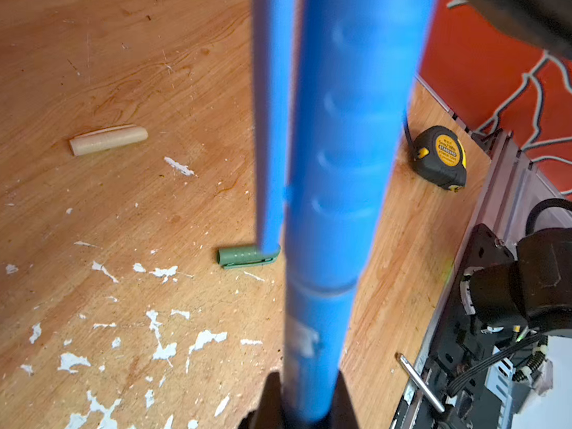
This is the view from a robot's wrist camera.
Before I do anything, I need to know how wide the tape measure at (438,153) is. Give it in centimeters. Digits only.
7.2

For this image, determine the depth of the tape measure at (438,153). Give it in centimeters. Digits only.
43.9

